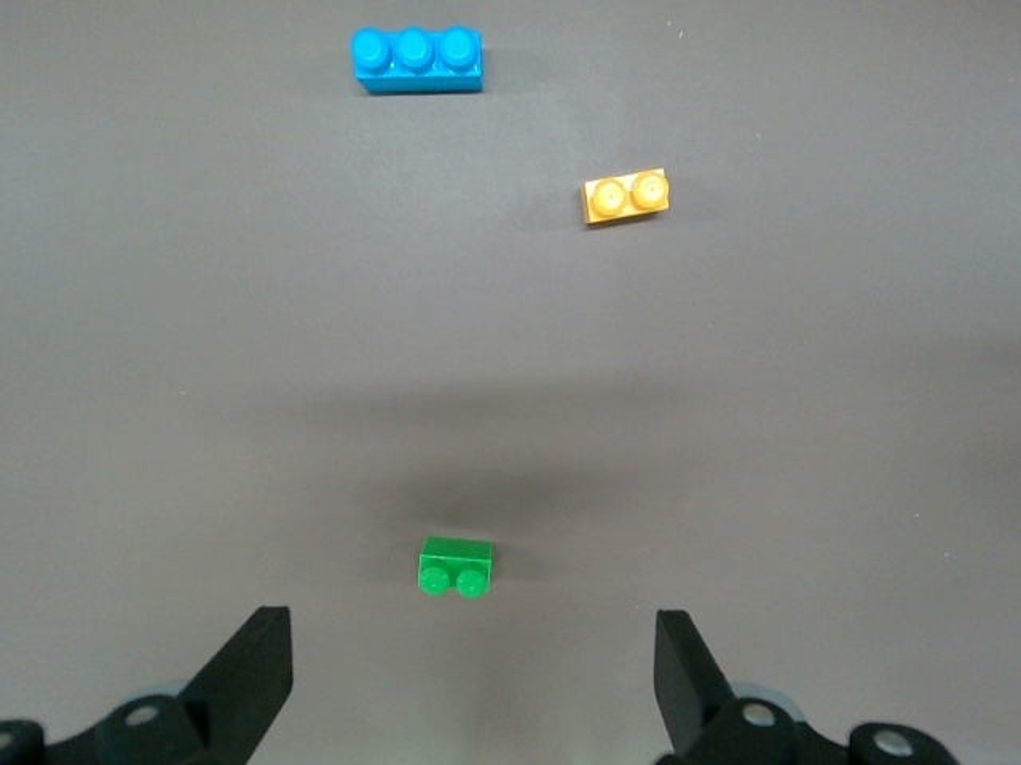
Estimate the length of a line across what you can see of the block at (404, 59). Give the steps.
True size ~ 9.4 cm
Edge pixels: (353, 61), (482, 58)
Size in the image = sqrt((482 - 353)**2 + (61 - 58)**2) = 129 px
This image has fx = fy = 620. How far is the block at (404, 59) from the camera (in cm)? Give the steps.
Distance from the camera = focal length * true size / size in the image = 620 * 9.4 / 129 = 45.2 cm
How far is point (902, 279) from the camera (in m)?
0.53
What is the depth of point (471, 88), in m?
0.48
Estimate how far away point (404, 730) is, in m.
0.62
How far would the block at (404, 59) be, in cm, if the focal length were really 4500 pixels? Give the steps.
Distance from the camera = focal length * true size / size in the image = 4500 * 9.4 / 129 = 327.9 cm
